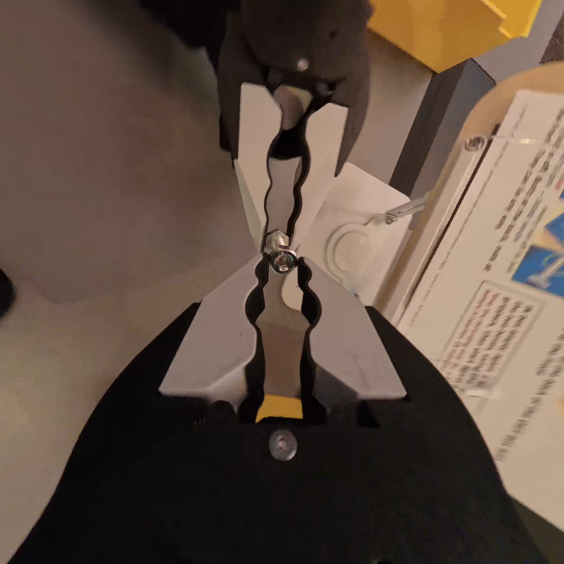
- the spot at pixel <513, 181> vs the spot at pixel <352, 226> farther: The spot at pixel <352, 226>.
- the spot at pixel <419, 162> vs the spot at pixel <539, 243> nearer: The spot at pixel <539, 243>.
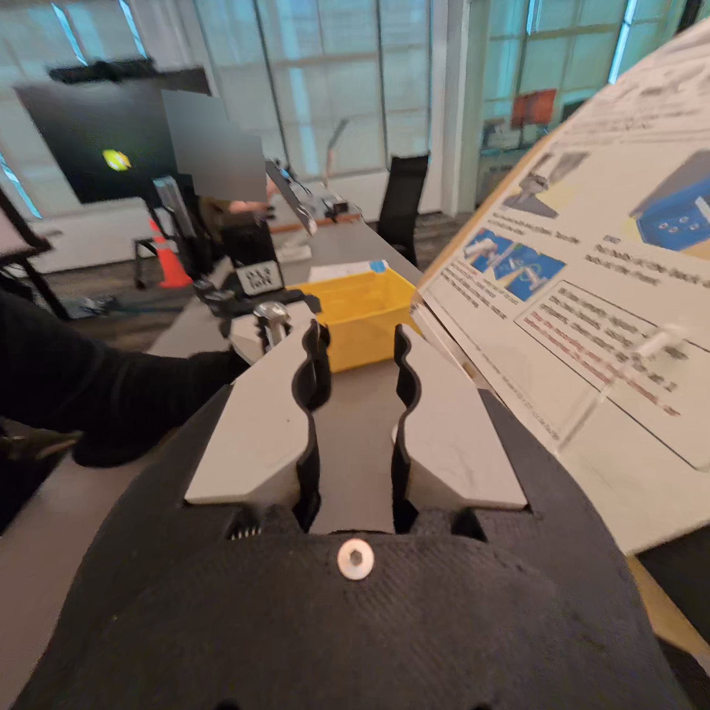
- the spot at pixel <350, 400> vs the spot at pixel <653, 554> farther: The spot at pixel <350, 400>.
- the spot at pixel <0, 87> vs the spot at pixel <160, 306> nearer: The spot at pixel <160, 306>.
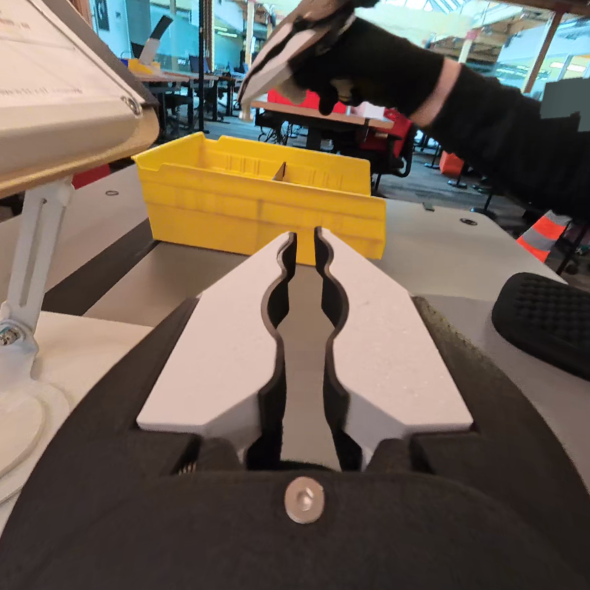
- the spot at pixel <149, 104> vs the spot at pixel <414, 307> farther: The spot at pixel <149, 104>.
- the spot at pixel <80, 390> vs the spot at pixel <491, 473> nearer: The spot at pixel <491, 473>.
